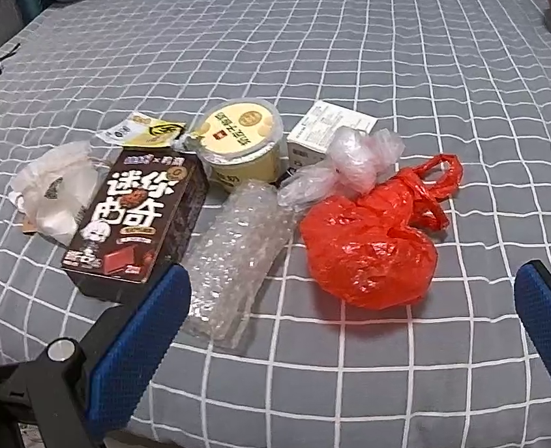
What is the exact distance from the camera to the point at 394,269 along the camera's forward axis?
0.820 ft

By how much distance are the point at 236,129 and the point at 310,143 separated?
0.237ft

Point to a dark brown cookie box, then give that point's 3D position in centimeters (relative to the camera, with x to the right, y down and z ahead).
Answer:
[138, 224], at (-11.8, 0.3, 33.3)

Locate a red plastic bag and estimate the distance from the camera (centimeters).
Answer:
(373,246), 25.6 centimeters

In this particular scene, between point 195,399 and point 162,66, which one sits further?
point 162,66

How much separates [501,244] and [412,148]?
14.8 cm

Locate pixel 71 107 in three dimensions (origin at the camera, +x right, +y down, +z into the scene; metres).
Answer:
(-0.329, -0.164, 0.557)

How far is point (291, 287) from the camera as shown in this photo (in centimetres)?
32.3

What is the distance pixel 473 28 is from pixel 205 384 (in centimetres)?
70.5

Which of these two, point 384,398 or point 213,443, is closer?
point 384,398

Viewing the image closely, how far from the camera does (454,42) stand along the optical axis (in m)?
0.57

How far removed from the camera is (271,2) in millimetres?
755

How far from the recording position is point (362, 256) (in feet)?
0.84

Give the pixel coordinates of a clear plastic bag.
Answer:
(347,165)

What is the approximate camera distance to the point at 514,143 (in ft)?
1.29

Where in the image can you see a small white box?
(330, 129)

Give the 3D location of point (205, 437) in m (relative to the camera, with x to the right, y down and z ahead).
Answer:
(-0.062, 0.169, 0.283)

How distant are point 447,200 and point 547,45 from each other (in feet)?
1.54

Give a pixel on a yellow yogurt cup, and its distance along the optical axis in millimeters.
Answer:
(242,142), 358 millimeters

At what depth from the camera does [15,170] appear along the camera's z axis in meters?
0.47

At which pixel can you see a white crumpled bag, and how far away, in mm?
(57,188), 362 mm

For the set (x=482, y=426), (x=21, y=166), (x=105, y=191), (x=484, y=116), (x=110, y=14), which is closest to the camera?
(x=482, y=426)

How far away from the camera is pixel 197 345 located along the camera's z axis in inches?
11.92
